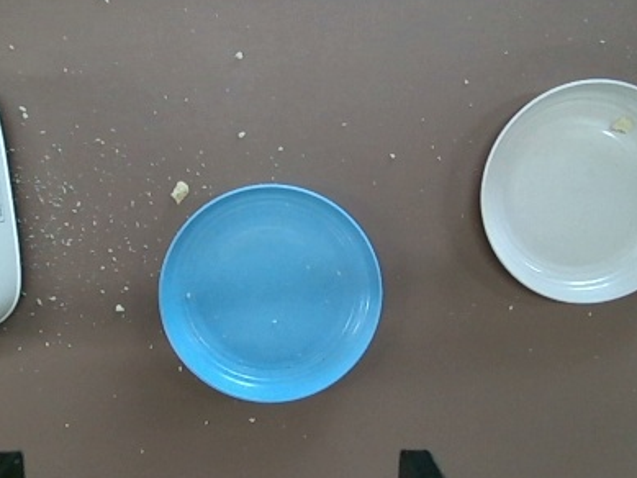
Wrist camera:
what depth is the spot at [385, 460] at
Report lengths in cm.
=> The camera is 62.1 centimeters from the spot at [385, 460].
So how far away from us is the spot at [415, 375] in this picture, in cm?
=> Around 61.1 centimeters.
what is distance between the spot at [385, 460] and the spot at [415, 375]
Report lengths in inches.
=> Around 3.5 inches.
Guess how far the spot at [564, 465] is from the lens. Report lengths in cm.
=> I'd estimate 64.0 centimeters.
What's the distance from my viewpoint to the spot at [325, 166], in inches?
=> Depth: 22.6 inches.
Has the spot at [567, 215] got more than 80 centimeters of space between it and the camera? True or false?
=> False.
